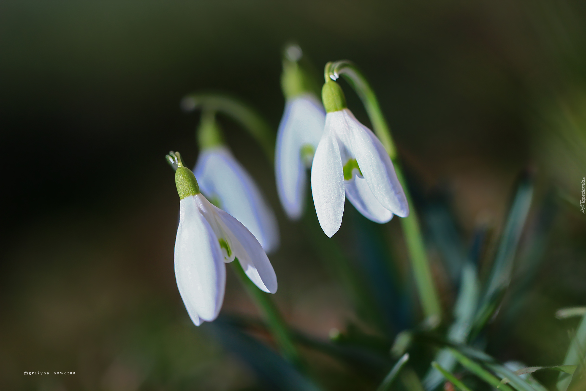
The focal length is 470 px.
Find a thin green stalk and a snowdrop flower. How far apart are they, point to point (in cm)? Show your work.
Thin green stalk: pixel (411, 219), depth ≈ 9.0 cm
Snowdrop flower: pixel (296, 134), depth ≈ 9.7 cm
Gap across the image ≈ 2.8 cm
Depth gap = 9.7 − 9.0 = 0.7 cm
Total distance = √(gap across the image² + depth gap²) = √(2.8² + 0.7²) = 2.9 cm
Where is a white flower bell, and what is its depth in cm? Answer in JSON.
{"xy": [211, 251], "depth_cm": 7.0}
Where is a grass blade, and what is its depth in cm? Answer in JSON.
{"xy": [505, 252], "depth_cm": 9.5}
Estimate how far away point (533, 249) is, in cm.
10.8
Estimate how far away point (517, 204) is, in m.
0.10
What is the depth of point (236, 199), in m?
0.10
